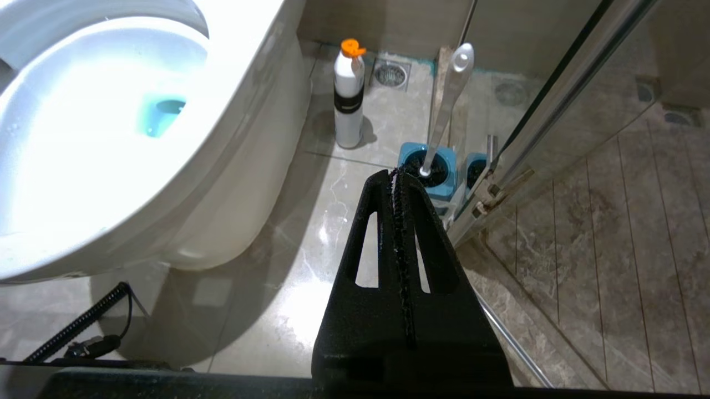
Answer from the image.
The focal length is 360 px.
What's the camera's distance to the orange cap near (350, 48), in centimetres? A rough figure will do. 61 cm
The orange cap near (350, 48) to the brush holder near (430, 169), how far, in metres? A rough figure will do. 0.25 m
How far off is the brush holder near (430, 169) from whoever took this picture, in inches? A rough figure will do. 25 in
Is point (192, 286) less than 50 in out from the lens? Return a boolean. True
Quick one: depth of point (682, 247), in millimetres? 757 mm
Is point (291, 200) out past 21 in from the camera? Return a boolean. True
